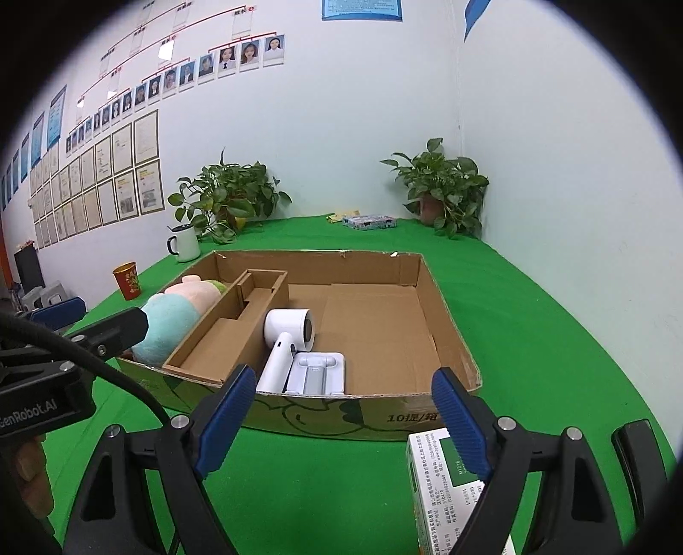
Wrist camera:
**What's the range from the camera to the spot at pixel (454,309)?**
Approx. 487 millimetres.

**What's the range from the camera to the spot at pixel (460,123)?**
Approx. 1116 millimetres.

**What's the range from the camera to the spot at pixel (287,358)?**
Approx. 298 millimetres.

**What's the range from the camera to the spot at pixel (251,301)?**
Approx. 426 millimetres.

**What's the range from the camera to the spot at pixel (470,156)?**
Approx. 1075 millimetres.

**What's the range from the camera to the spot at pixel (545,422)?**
Approx. 225 millimetres.

